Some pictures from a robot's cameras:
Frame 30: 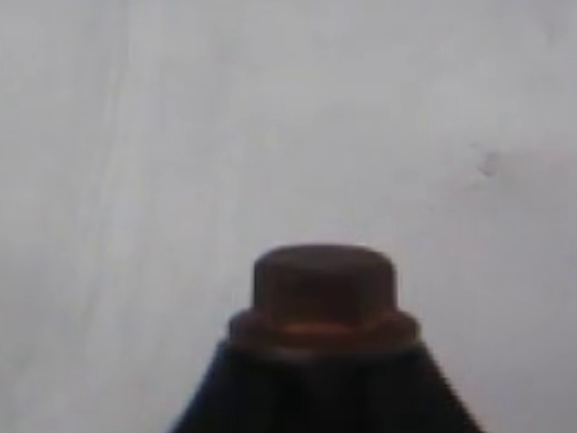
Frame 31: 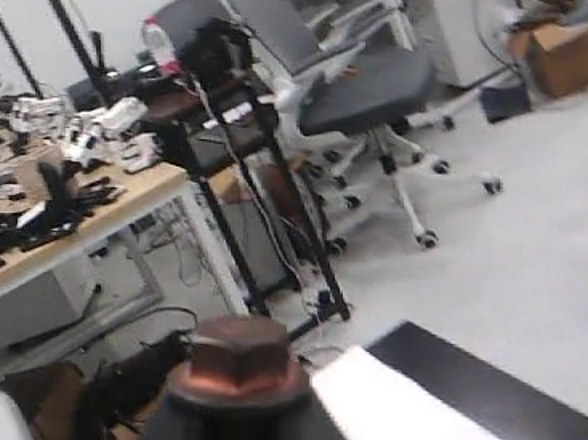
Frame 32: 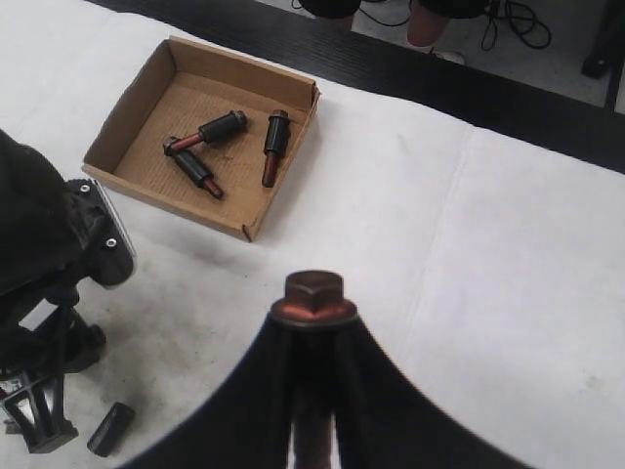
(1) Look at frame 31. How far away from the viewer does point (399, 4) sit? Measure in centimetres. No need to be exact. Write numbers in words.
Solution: Three hundred forty-eight centimetres.
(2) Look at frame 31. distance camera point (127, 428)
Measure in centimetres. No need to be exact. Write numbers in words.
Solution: Two hundred ten centimetres.
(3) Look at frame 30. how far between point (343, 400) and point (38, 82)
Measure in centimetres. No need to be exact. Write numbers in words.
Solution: Thirty centimetres.
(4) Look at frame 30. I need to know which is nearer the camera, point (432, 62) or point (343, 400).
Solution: Point (343, 400).
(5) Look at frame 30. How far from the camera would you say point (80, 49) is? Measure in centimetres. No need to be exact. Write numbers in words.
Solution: Thirty-nine centimetres.
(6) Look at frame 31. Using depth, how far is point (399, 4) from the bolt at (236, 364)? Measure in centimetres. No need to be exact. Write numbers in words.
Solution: Three hundred fifty-four centimetres.
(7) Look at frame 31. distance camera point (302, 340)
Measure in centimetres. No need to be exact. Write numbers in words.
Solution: Two hundred fifty-three centimetres.
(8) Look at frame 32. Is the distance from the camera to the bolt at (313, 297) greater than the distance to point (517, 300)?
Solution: No.
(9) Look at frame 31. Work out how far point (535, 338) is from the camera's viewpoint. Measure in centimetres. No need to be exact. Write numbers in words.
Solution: Two hundred nine centimetres.
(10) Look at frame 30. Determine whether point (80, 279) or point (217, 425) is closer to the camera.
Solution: Point (217, 425).
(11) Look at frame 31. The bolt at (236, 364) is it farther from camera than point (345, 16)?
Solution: No.
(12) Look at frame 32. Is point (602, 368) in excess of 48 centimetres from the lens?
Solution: No.
